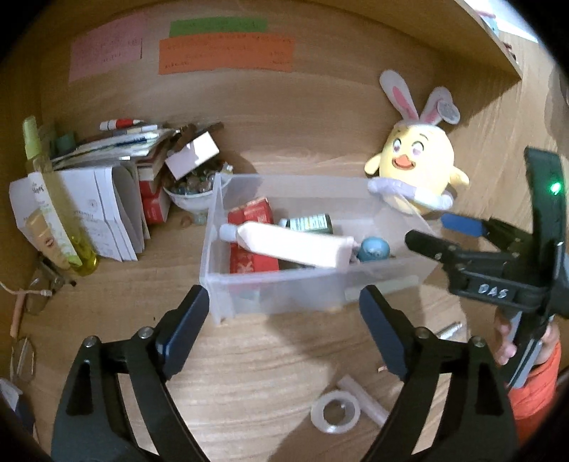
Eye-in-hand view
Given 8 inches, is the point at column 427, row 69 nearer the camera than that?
No.
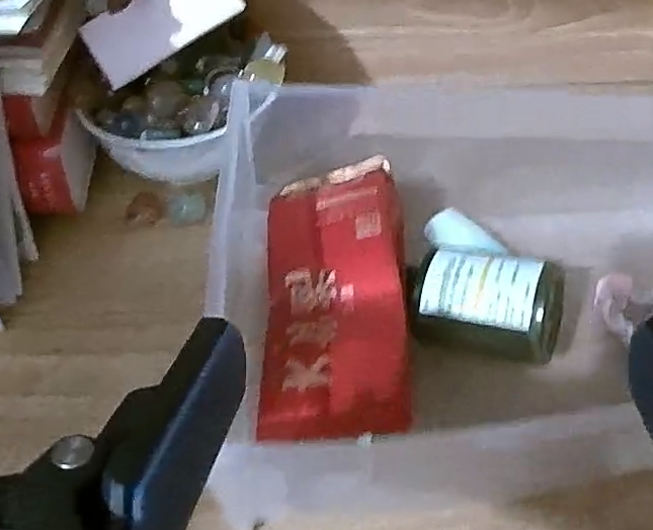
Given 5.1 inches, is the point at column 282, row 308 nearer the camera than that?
No.
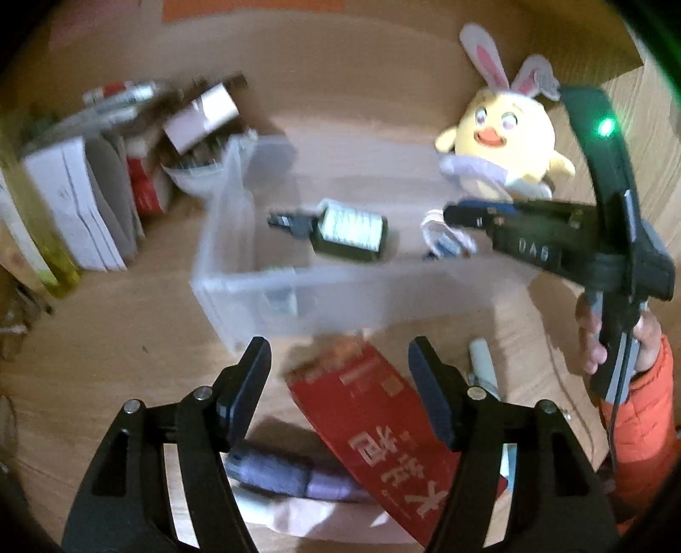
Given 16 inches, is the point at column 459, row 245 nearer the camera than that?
Yes.
